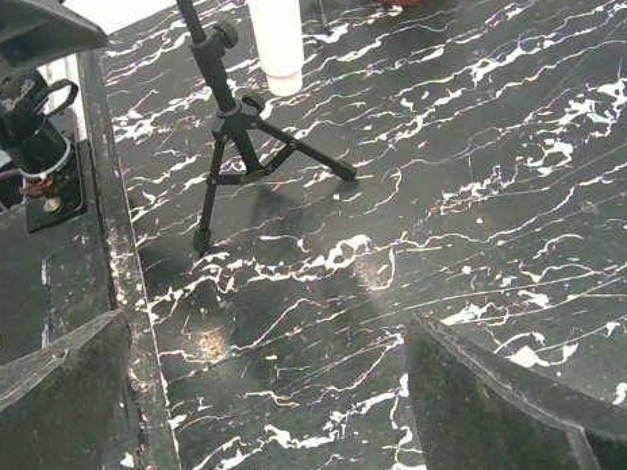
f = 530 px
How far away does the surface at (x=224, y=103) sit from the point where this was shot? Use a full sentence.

The distance from the camera to the surface at (x=224, y=103) is 437 millimeters.

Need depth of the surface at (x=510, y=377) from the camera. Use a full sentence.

The surface at (x=510, y=377) appears at a camera distance of 98 millimeters.

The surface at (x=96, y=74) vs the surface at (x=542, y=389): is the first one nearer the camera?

no

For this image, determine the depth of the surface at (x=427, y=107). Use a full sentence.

The distance between the lens and the surface at (x=427, y=107) is 537 millimeters.

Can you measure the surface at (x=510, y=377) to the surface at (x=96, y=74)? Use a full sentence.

The direct distance between the surface at (x=510, y=377) and the surface at (x=96, y=74) works out to 747 millimeters.

